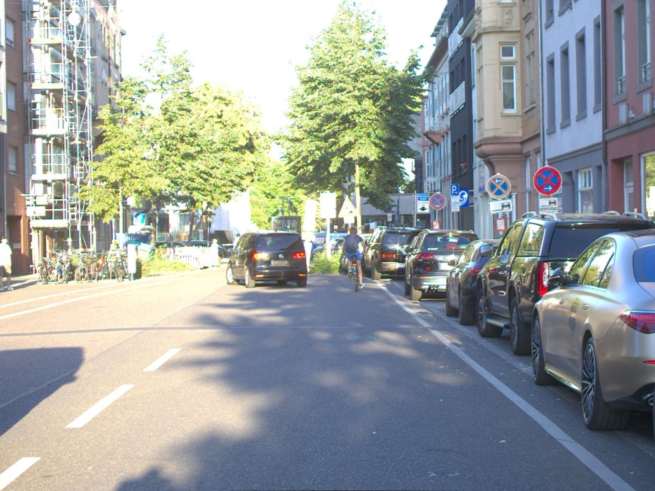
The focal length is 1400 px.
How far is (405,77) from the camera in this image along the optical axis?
180 feet

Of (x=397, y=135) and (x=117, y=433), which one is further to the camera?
(x=397, y=135)

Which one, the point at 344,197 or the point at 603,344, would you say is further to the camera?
the point at 344,197

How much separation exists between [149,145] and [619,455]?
48567mm

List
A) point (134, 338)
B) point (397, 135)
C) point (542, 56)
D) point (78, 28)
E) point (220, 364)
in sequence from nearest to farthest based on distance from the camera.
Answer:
1. point (220, 364)
2. point (134, 338)
3. point (542, 56)
4. point (397, 135)
5. point (78, 28)

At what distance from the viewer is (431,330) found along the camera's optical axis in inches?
856

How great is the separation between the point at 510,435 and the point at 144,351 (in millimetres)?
8284

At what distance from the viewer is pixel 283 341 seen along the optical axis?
19.4 meters

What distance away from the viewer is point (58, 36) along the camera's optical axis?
63.9 m

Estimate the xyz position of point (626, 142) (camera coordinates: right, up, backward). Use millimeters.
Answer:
(6747, 2317, -31611)

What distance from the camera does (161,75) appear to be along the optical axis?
219ft

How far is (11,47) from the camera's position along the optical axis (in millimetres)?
54210

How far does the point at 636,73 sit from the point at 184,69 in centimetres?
3820

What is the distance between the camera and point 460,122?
2908 inches

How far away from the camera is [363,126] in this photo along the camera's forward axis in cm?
6674

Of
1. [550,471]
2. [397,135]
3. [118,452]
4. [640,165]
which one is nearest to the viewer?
[550,471]

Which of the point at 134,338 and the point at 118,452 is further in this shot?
the point at 134,338

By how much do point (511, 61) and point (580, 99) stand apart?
8.25 metres

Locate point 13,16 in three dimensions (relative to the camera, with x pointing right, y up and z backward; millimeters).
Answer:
(-12330, 8932, -55054)

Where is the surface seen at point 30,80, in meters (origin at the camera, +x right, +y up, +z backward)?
(-13.14, 7.23, -62.04)

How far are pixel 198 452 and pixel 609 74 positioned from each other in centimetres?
2616

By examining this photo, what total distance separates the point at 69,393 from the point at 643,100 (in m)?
19.8

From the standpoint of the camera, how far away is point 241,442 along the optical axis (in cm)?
997
